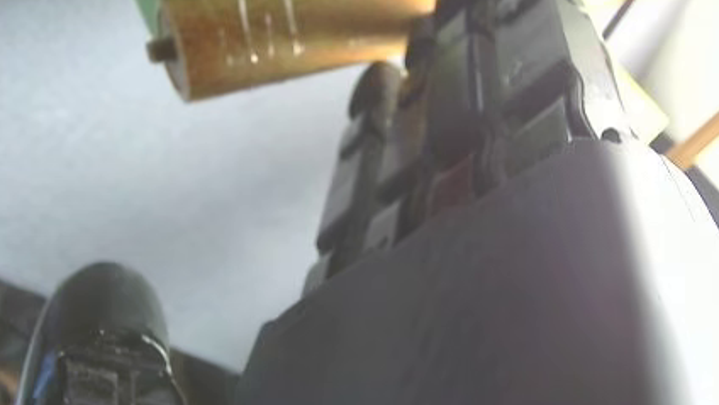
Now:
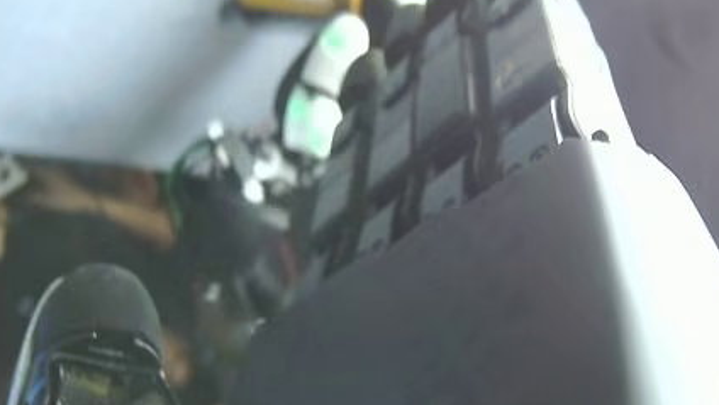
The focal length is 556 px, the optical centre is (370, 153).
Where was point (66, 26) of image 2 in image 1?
[189, 213]
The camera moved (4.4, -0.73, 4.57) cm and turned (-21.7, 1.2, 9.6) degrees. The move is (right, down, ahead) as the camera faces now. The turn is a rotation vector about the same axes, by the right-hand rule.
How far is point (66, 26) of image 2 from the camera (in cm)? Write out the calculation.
Same point in image 1: (189, 213)
Lens distortion: small
With the camera's turn undone = (189, 213) rotated by (21.7, -1.2, -9.6) degrees = (167, 31)
Shift in x = 167 − 66 = 101 px
Pixels from centre = 167 − 370 = -203 px
Depth = (focal length × move right − pixels from centre × move ahead) / shift = (556 × 4.4 − (-203) × 4.57) / 101 = (2446.4 − (-927.71)) / 101 = 3374.11 / 101 = 33.4 cm
